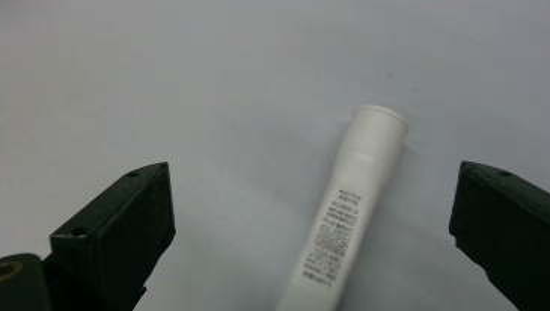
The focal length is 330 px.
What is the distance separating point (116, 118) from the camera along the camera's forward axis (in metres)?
0.176

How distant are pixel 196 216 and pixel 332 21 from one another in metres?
0.123

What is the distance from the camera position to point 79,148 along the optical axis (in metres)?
0.174

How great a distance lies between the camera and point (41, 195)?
0.552ft

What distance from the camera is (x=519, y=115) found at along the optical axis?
0.471ft

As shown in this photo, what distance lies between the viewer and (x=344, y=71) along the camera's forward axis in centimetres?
16.4

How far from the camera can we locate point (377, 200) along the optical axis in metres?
0.124

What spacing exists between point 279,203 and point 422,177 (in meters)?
0.064

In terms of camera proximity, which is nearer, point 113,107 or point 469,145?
point 469,145

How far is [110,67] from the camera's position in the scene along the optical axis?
0.189m

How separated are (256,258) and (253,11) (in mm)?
134

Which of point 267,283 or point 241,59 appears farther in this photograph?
point 241,59

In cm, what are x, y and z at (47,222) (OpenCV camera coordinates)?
(-11.2, 3.3, 16.3)

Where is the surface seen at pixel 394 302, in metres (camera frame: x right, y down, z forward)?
(0.047, 0.058, 0.128)

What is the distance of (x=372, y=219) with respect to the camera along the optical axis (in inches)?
5.49

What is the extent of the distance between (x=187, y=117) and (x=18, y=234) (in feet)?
0.330

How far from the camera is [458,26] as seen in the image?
163 mm

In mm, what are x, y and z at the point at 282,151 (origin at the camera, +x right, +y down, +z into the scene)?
(4, -2, 156)

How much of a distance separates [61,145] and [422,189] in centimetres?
18.3

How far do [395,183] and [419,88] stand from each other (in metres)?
0.049

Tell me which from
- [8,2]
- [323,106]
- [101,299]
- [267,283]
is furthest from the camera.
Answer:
[8,2]

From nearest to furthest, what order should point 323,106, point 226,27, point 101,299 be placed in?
point 101,299 → point 323,106 → point 226,27
